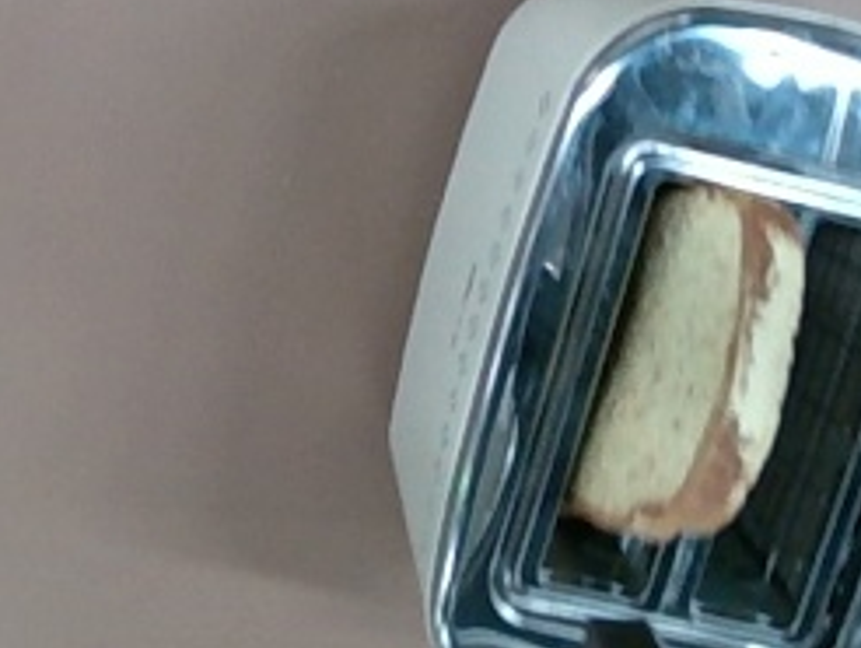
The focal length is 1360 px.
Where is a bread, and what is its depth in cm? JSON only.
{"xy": [684, 411], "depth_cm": 38.5}
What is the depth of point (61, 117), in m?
0.593
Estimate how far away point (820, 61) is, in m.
0.408
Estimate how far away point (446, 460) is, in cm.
45.8
